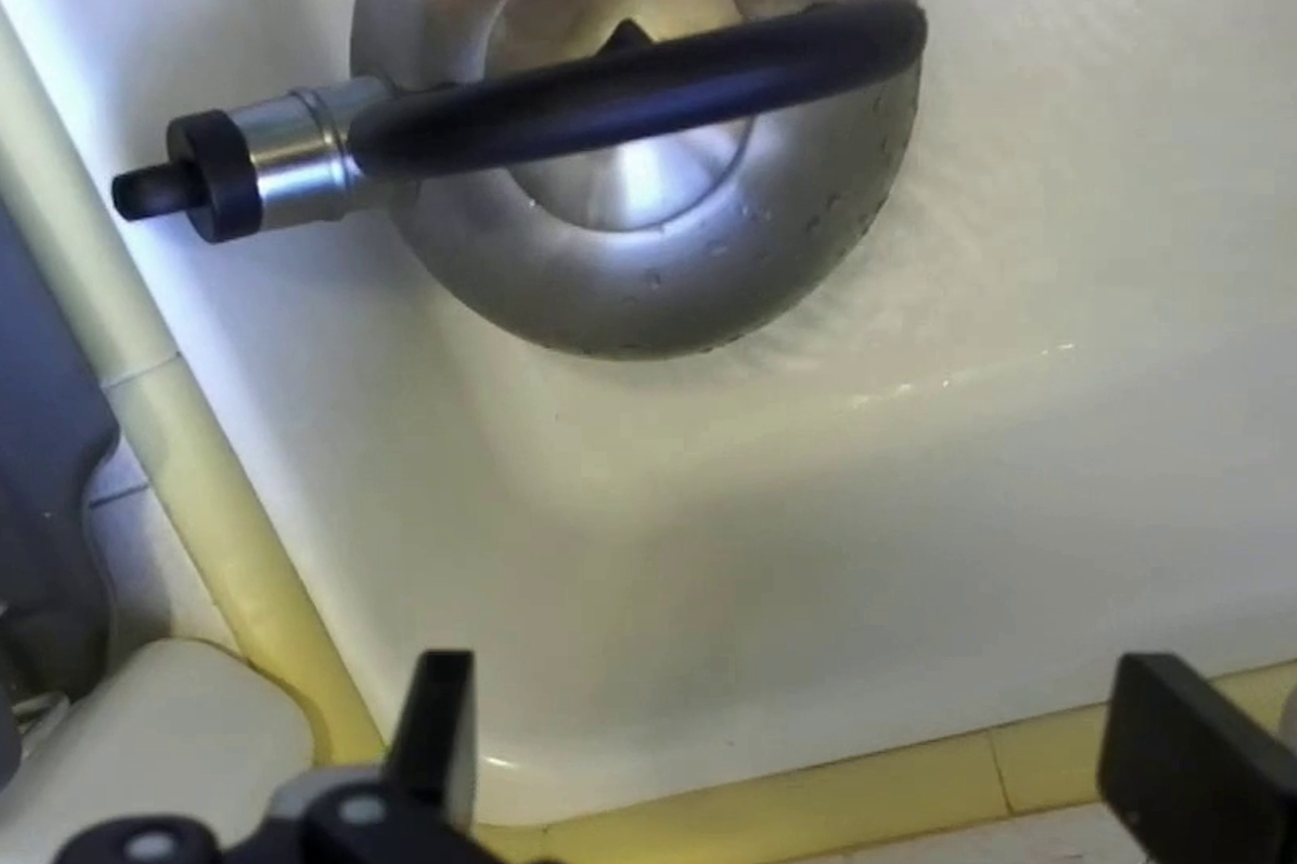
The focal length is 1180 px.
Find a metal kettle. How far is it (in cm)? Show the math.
Pixel: (665, 232)
Endpoints: (129, 173), (894, 173)
Apparent size = 894 − 129 = 765 px
Real size ≈ 22.6 cm
Distance from the camera = focal length × real size ÷ apparent size = 1180 × 22.6 ÷ 765 = 34.9 cm
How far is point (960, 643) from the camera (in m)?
0.381
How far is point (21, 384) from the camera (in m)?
0.325
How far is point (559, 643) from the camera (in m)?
0.452
